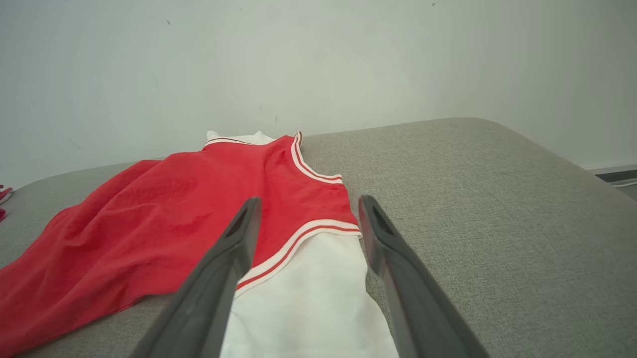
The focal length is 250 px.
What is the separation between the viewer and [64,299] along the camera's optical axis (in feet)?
0.603

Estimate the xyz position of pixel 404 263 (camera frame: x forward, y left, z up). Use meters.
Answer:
(0.074, -0.026, -0.026)

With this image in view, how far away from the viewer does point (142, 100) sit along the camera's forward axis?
568 millimetres

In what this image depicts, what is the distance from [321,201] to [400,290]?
7.45 inches

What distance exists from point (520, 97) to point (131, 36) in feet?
2.923

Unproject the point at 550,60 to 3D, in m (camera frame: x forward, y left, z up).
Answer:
(0.528, -0.525, 0.265)

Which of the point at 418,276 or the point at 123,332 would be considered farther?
the point at 123,332

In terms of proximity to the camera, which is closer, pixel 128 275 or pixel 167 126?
pixel 128 275

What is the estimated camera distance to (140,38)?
0.503 m

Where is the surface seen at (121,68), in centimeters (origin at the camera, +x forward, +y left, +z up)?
(53.2, 44.1, 24.6)

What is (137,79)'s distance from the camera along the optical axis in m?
0.544

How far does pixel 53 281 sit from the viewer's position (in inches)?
8.32

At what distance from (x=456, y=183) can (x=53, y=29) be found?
2.703 ft

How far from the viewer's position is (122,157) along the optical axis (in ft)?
2.102

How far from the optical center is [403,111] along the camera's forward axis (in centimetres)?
59.4

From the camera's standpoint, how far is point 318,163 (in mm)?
346

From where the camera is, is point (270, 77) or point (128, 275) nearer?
point (128, 275)

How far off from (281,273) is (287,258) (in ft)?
0.040

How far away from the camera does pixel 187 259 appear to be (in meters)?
0.203

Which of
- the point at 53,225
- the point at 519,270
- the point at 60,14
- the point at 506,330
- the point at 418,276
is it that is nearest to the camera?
the point at 418,276

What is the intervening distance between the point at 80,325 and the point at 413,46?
2.159ft

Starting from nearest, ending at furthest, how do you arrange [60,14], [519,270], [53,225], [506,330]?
[506,330], [519,270], [53,225], [60,14]

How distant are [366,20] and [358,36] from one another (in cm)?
3.3
